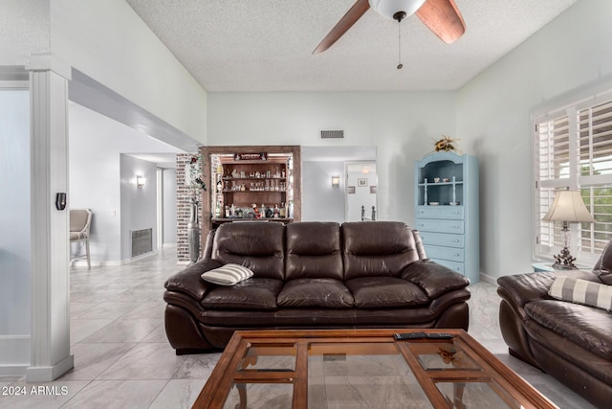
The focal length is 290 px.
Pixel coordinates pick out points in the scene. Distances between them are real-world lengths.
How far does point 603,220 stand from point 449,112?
3.24 meters

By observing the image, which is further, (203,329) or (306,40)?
(306,40)

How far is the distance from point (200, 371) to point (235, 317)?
0.43m

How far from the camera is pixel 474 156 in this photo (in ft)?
15.7

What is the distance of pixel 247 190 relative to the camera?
605 centimetres

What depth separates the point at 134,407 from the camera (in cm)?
177

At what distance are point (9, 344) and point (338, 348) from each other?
7.97 feet

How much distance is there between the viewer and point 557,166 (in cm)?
331

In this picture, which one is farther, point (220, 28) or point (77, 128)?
point (77, 128)

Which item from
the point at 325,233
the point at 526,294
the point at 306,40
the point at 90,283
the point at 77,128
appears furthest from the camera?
the point at 77,128

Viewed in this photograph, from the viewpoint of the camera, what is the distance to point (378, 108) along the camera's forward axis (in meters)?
5.45

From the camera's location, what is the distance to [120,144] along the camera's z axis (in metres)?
6.11

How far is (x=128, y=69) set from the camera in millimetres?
3107

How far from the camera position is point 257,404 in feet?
4.04

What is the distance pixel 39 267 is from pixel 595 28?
515 centimetres

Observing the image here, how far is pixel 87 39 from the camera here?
8.20 feet

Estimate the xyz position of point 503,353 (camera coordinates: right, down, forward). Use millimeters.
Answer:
(1582, 1195, 2357)

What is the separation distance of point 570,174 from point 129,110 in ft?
16.2

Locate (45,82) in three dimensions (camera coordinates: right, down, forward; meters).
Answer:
(-1.83, -0.85, 2.07)

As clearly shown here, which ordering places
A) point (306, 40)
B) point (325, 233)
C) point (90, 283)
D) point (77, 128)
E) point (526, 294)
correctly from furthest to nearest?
point (77, 128), point (90, 283), point (306, 40), point (325, 233), point (526, 294)

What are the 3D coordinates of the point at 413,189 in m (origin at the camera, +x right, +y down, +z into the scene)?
(1.99, -0.28, 5.46)

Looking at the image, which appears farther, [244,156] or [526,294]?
[244,156]

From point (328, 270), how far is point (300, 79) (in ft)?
11.2
